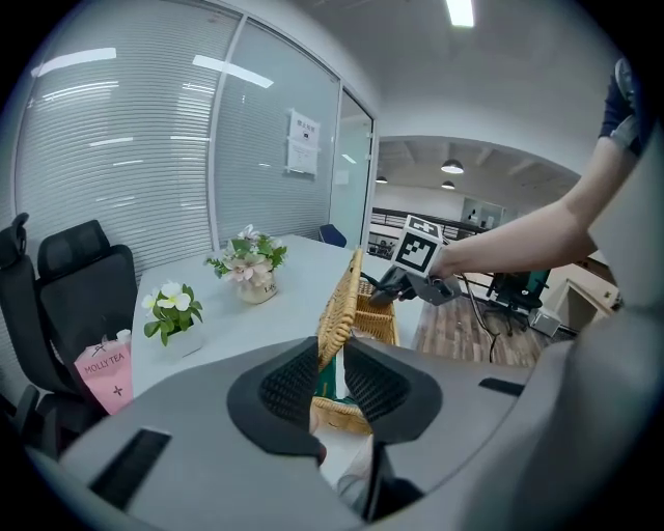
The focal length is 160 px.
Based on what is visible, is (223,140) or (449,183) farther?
(449,183)

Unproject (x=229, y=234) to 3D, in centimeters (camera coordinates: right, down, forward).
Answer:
(-61.4, -16.8, 84.8)

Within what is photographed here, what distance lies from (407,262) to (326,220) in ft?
4.536

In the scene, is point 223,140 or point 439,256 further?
point 223,140

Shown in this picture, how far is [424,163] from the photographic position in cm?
372.8

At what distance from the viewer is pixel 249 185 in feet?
2.812

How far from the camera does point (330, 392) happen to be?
0.512ft

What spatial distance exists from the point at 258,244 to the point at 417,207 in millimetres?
5493

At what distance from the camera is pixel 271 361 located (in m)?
0.072

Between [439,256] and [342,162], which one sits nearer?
[439,256]

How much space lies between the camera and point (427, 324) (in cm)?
130.0

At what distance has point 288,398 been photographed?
0.070m

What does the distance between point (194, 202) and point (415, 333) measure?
1.082 metres

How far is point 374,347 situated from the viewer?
8.6cm

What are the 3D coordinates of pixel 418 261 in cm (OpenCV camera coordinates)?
(14.8, -0.1, 24.6)

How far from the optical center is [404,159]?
393.0 centimetres

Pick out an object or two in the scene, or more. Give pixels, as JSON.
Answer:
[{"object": "lid", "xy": [344, 306]}]

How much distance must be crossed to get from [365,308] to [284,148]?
1178mm
